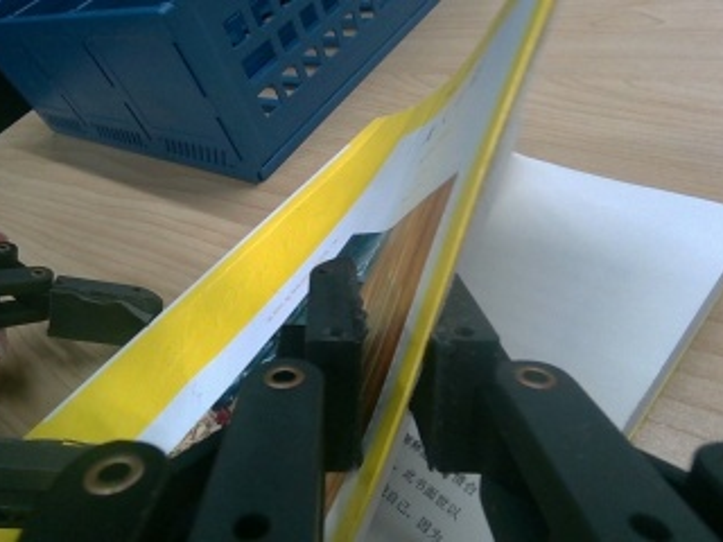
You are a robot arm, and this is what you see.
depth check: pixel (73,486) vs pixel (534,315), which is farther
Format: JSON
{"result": "pixel (534,315)"}

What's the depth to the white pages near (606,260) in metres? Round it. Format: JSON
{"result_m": 0.16}

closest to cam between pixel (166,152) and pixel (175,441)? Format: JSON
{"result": "pixel (175,441)"}

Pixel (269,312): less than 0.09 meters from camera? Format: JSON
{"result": false}

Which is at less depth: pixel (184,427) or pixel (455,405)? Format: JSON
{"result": "pixel (455,405)"}

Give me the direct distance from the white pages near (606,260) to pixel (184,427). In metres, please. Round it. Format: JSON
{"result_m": 0.14}

